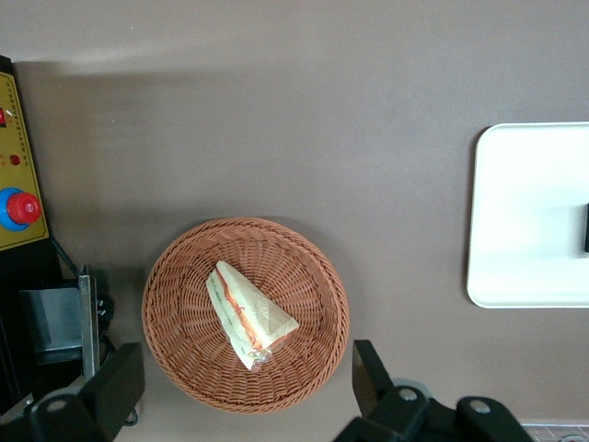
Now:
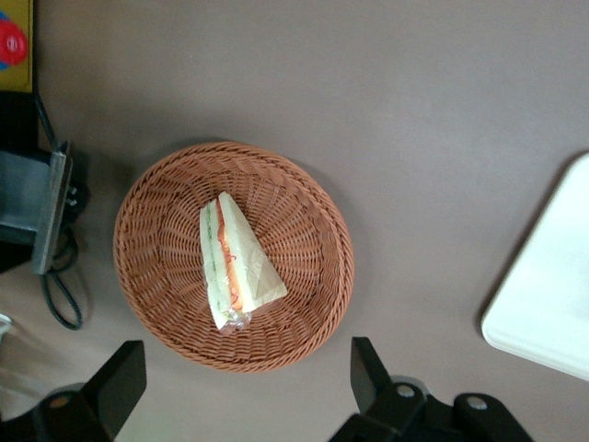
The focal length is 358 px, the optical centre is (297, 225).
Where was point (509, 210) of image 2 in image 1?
[447, 194]
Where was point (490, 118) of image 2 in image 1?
[401, 131]
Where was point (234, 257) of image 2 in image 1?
[242, 308]
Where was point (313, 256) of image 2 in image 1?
[308, 287]
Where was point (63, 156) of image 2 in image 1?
[87, 276]
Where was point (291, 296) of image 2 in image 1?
[303, 326]
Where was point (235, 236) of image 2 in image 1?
[238, 291]
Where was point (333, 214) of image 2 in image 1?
[308, 247]
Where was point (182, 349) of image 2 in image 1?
[229, 405]
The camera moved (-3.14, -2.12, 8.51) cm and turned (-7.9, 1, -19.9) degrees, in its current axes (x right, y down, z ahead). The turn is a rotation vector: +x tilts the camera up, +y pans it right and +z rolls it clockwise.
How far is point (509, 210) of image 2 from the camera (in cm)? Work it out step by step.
Same point in image 1: (447, 194)
Lens distortion: small
With the camera's turn undone = (447, 194) rotated by (7.9, -1, 19.9) degrees = (452, 197)
Disparity in x = 452 − 509 = -57 px
Pixels from centre = 452 − 297 = 155 px
Depth = (focal length × move right − pixels from centre × move ahead) / disparity = (358 × (-3.14) − 155 × 8.51) / (-57) = (-1124.12 − 1319.05) / (-57) = -2443.17 / (-57) = 42.9 cm
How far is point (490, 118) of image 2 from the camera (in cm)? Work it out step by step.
Same point in image 1: (401, 131)
Lens distortion: small
With the camera's turn undone = (401, 131) rotated by (7.9, -1, 19.9) degrees = (434, 120)
Disparity in x = 434 − 490 = -56 px
Pixels from centre = 434 − 297 = 137 px
Depth = (focal length × move right − pixels from centre × move ahead) / disparity = (358 × (-3.14) − 137 × 8.51) / (-56) = (-1124.12 − 1165.87) / (-56) = -2289.99 / (-56) = 40.9 cm
